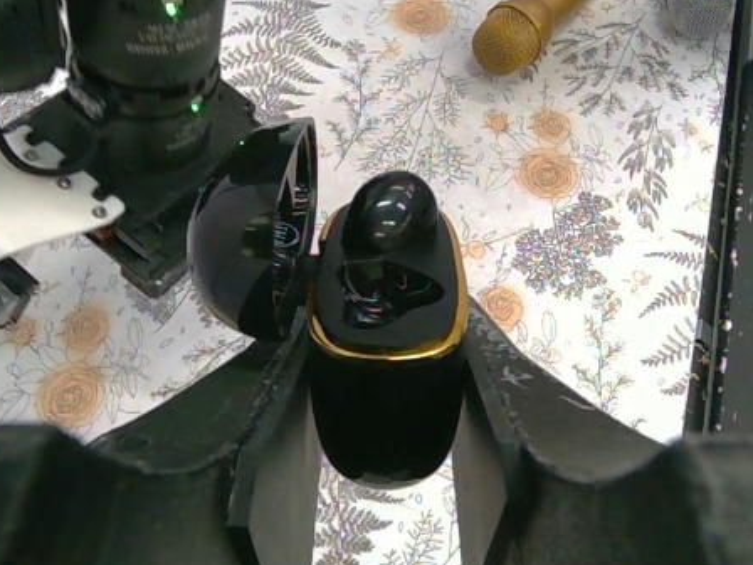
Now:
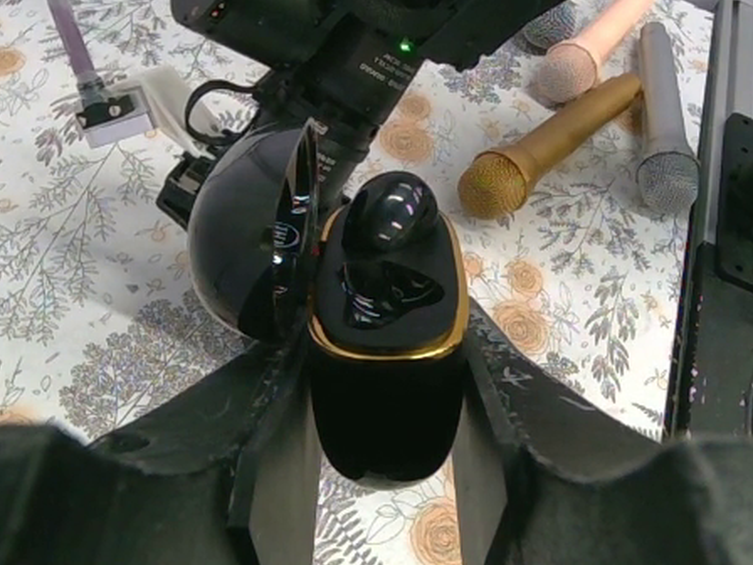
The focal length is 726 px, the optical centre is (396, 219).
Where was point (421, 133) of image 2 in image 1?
[436, 5]
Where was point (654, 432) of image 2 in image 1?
[696, 255]
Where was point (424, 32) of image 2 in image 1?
moved
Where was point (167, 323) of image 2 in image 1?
hidden
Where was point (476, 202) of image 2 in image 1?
[492, 61]
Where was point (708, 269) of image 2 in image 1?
out of view
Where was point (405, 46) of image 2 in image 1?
moved
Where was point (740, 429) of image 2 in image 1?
out of view
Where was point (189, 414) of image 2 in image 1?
on the gripper
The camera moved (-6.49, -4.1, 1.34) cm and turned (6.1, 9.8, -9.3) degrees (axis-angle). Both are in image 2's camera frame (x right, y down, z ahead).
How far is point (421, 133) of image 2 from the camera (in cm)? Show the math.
In image 1: (436, 5)
Lens distortion: small
Corrected for the turn = (436, 5) rotated by (-6.1, -9.8, 9.3) degrees = (340, 85)
Parallax in x = 340 − 421 = -81 px
Pixels from centre = 340 − 396 = -56 px
Depth = (focal length × move right − pixels from centre × move ahead) / parallax = (726 × (-6.49) − (-56) × 1.34) / (-81) = (-4711.74 − (-75.04)) / (-81) = -4636.7 / (-81) = 57.2 cm
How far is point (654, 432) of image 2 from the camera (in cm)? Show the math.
In image 1: (696, 255)
Lens distortion: small
Corrected for the turn = (696, 255) rotated by (-6.1, -9.8, 9.3) degrees = (547, 366)
Parallax in x = 547 − 654 = -107 px
Pixels from centre = 547 − 396 = 151 px
Depth = (focal length × move right − pixels from centre × move ahead) / parallax = (726 × (-6.49) − 151 × 1.34) / (-107) = (-4711.74 − 202.34) / (-107) = -4914.08 / (-107) = 45.9 cm
